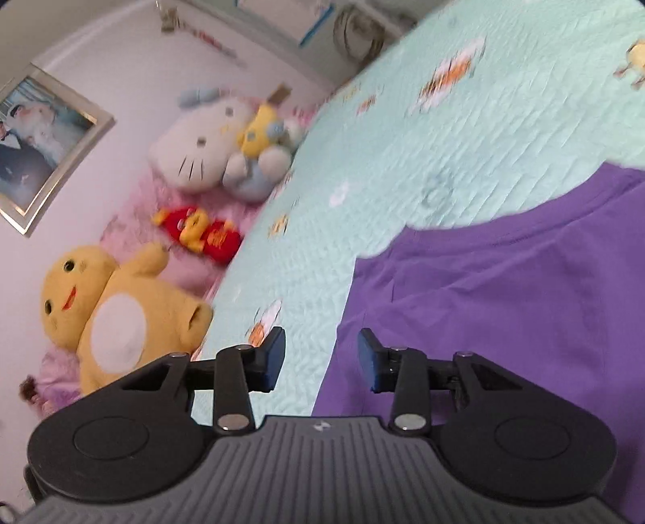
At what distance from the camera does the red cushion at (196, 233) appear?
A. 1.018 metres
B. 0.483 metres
A
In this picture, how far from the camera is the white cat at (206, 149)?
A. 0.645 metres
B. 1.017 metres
B
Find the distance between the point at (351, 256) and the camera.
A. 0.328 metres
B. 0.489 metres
A
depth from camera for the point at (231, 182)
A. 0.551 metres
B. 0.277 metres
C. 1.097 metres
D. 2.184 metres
C
